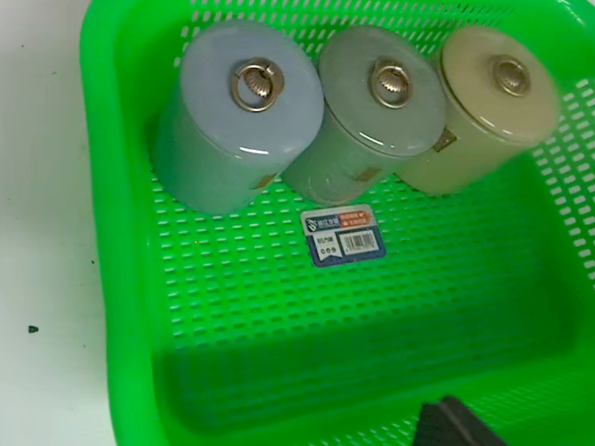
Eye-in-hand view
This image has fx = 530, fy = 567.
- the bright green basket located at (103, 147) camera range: 218mm
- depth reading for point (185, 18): 284mm
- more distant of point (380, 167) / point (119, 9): Point (380, 167)
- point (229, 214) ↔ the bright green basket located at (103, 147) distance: 124mm
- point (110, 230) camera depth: 209mm
